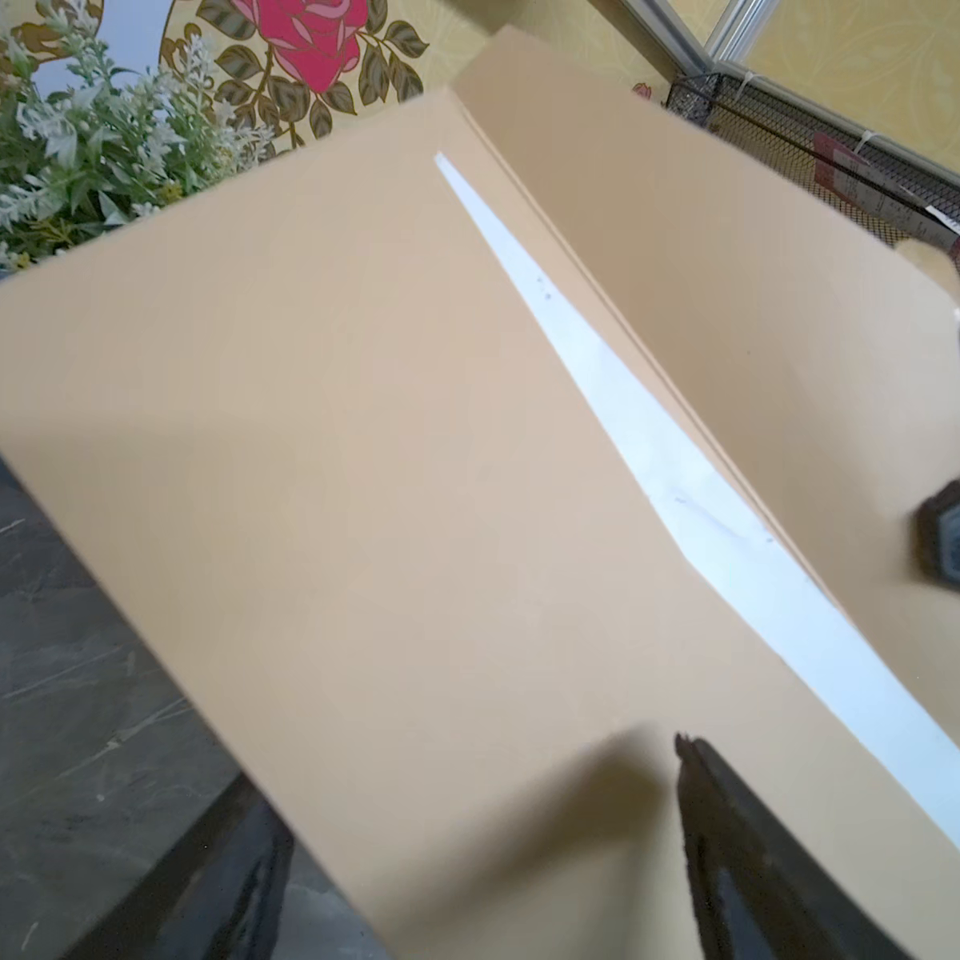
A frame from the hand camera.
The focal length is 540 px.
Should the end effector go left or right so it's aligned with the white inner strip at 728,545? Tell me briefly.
Right for the white inner strip at 728,545.
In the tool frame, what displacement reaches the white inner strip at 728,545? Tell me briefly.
Shift 52 mm right, 23 mm up and 31 mm forward.
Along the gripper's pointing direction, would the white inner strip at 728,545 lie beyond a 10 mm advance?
Yes
